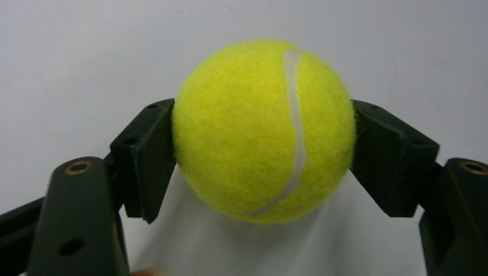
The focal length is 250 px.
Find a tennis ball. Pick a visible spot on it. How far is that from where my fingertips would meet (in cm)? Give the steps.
Where the fingertips would meet: pixel (254, 127), depth ≈ 10.8 cm
Tennis ball: pixel (265, 132), depth ≈ 7.3 cm
Forward = object depth - fingertip depth = 7.3 - 10.8 = -3.5 cm
Right of the fingertips ≈ 0.1 cm
Down from the fingertips ≈ 0.3 cm
Total distance = sqrt(forward^2 + right^2 + down^2) = sqrt((-3.5)^2 + 0.1^2 + 0.3^2) = 3.5 cm
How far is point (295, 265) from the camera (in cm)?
10.7
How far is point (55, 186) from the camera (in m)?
0.064
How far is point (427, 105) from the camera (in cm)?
15.6
